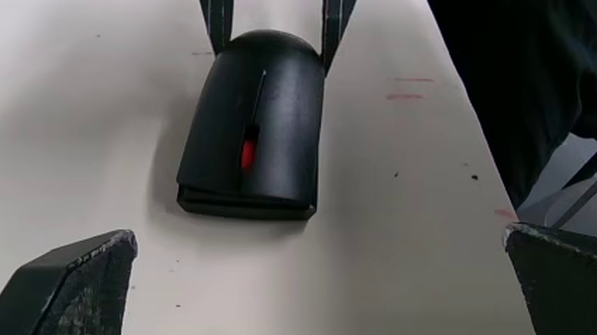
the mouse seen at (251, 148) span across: 6 centimeters
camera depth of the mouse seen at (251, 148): 22 centimeters
